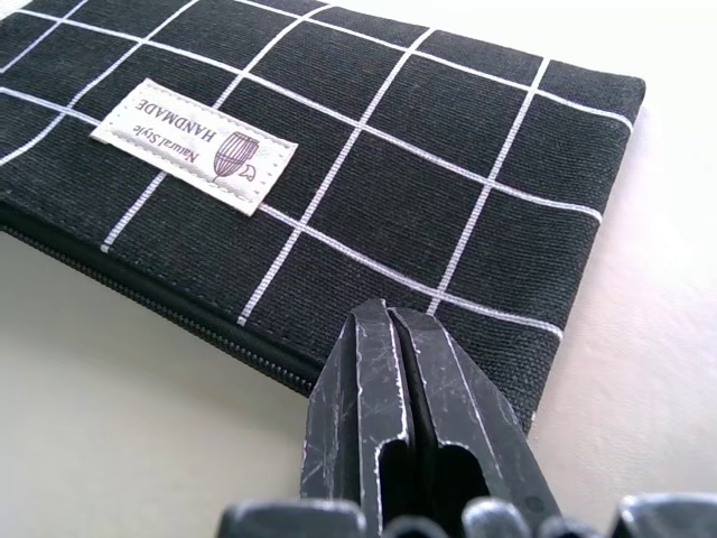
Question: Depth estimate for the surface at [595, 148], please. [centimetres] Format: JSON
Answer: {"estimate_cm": 12.7}

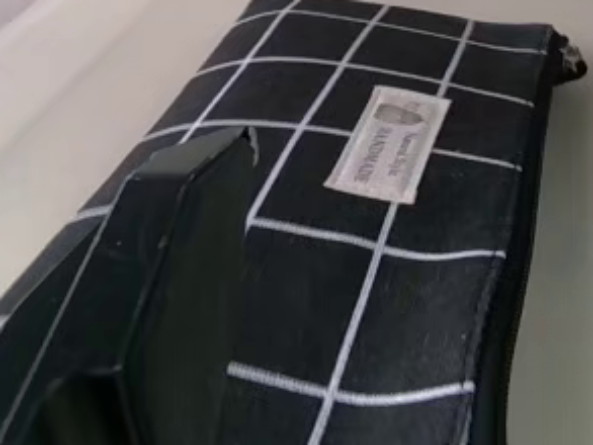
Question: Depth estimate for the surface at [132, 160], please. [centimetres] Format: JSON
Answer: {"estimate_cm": 24.5}

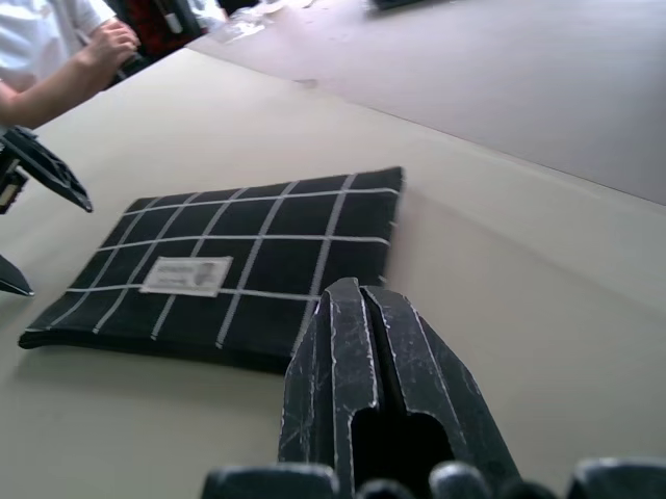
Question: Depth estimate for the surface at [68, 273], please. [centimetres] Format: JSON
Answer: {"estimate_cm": 28.5}

